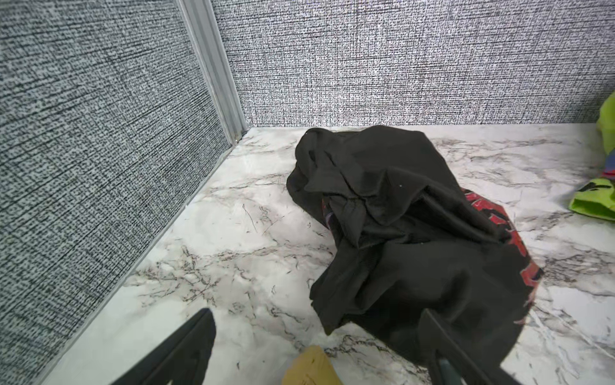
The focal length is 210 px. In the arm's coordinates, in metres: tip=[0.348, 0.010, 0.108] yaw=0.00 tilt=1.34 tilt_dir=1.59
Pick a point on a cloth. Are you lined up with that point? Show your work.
Cloth: pixel (430, 245)
Going straight down, the gripper lands at: (325, 377)
Error right in the picture ≈ 0.077 m
Error up in the picture ≈ 0.051 m
Picture right, in the arm's axes = (cos(yaw), sin(yaw)) = (cos(0.00), sin(0.00)) = (1.000, 0.000)
Picture up, in the arm's axes = (-sin(yaw), cos(yaw)) = (0.000, 1.000)
Move = error right × picture right + error up × picture up = 0.077 × (1.000, 0.000) + 0.051 × (0.000, 1.000) = (0.077, 0.051) m
New position = tip + move = (0.348, 0.010) + (0.077, 0.051) = (0.425, 0.061) m
Length of the move = √(0.077² + 0.051²) = 0.092 m
Lined up (within 0.02 m)? 0.092 ≥ 0.02, so no
